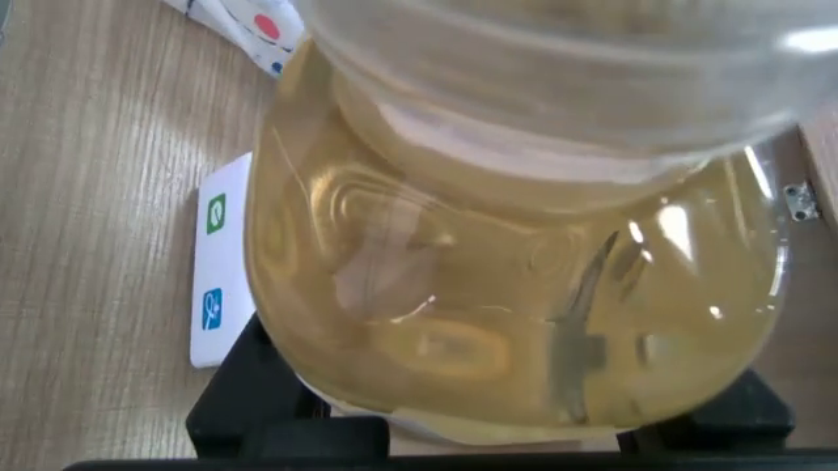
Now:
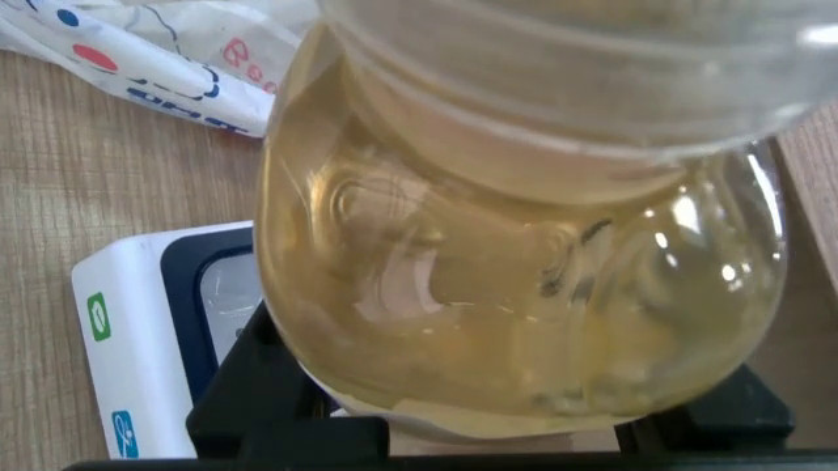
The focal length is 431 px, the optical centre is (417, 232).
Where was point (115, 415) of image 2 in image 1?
[207, 294]
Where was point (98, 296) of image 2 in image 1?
[221, 196]
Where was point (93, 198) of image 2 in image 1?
[226, 139]
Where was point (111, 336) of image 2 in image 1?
[223, 229]
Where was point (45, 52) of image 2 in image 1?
[229, 25]
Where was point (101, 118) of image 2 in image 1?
[246, 85]
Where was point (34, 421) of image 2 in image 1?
[146, 286]
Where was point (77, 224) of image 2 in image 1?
[211, 154]
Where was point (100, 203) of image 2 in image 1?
[230, 144]
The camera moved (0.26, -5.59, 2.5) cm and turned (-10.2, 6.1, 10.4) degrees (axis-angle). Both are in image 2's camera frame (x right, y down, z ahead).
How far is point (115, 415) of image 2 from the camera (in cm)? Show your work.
In image 1: (207, 294)
Lens distortion: small
Corrected for the turn = (207, 294) rotated by (10.2, -6.1, -10.4) degrees = (160, 261)
Shift in y = 261 - 415 = -154 px
Pixels from centre = 261 - 232 = 29 px
Depth = (focal length × move down - pixels from centre × move ahead) / shift = (431 × (-5.59) - 29 × 2.5) / (-154) = (-2409.29 - 72.5) / (-154) = -2481.79 / (-154) = 16.1 cm
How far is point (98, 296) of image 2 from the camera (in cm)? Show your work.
In image 1: (221, 196)
Lens distortion: small
Corrected for the turn = (221, 196) rotated by (10.2, -6.1, -10.4) degrees = (146, 157)
Shift in y = 157 - 296 = -139 px
Pixels from centre = 157 - 232 = -75 px
Depth = (focal length × move down - pixels from centre × move ahead) / shift = (431 × (-5.59) - (-75) × 2.5) / (-139) = (-2409.29 - (-187.5)) / (-139) = -2221.79 / (-139) = 16.0 cm
